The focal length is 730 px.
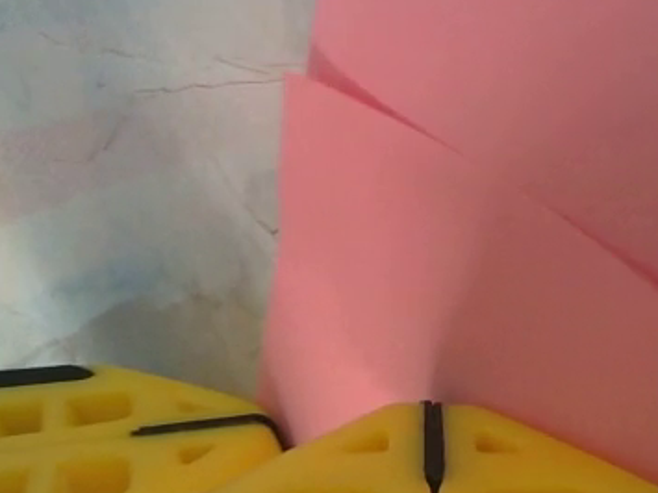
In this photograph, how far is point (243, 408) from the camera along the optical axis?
0.432 ft

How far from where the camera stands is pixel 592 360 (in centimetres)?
7.7

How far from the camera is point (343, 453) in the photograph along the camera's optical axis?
0.080m

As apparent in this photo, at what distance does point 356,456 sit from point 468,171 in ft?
0.107

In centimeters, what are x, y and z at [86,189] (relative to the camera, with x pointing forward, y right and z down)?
(15.8, -5.0, -1.2)

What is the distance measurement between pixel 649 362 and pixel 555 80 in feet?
0.098

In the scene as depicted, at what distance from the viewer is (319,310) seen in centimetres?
11.1

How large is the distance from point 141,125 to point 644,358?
3.67 inches

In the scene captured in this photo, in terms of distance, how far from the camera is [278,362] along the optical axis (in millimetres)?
125

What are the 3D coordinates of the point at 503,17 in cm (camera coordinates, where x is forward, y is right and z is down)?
(6.9, 1.7, -2.3)

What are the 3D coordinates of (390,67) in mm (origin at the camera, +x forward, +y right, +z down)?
(83, 7, -21)

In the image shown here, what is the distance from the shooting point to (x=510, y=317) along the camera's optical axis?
83 mm

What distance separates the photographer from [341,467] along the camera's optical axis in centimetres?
7.7

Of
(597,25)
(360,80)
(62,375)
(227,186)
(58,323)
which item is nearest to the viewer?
(597,25)

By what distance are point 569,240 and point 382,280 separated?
3.1 centimetres

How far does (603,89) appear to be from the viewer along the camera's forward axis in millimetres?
64

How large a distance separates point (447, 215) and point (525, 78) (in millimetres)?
21

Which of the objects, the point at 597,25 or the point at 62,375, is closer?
the point at 597,25

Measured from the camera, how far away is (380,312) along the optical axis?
10.0cm

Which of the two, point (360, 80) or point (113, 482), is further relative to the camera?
point (113, 482)

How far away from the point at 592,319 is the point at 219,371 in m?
0.084

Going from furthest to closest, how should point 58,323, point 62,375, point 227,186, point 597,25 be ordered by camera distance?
point 58,323, point 62,375, point 227,186, point 597,25

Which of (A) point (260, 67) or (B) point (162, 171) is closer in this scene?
(A) point (260, 67)
